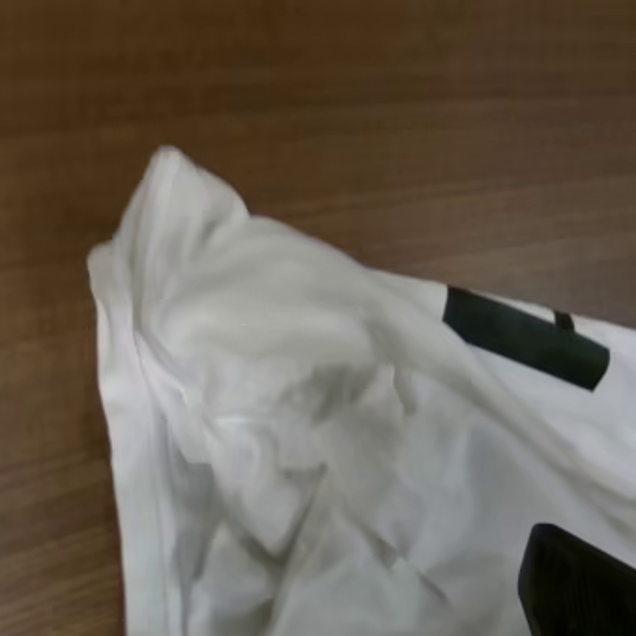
How much approach distance remains between the fingertips and the label?
Approx. 161 mm.

How far should the hand move laterally to line up with the label?
Looks like 125 mm right.

